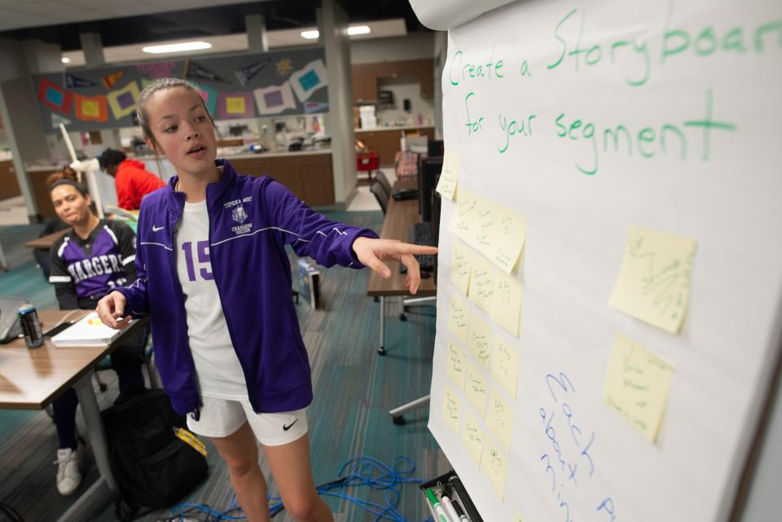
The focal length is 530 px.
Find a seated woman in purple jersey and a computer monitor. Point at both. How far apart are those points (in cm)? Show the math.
Seated woman in purple jersey: pixel (83, 289), depth: about 216.4 cm
Computer monitor: pixel (428, 184), depth: about 246.8 cm
Gap in the image plane: about 149.2 cm
Depth gap = 246.8 - 216.4 = 30.4 cm
Total distance = sqrt(gap in the image plane^2 + depth gap^2) = sqrt(149.2^2 + 30.4^2) = 152.3 cm
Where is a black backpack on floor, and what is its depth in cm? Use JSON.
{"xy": [150, 454], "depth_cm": 188.4}
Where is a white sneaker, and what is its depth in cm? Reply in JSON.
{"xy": [69, 469], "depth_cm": 196.1}
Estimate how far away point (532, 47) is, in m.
0.841
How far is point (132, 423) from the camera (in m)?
1.893
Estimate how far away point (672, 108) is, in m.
0.686
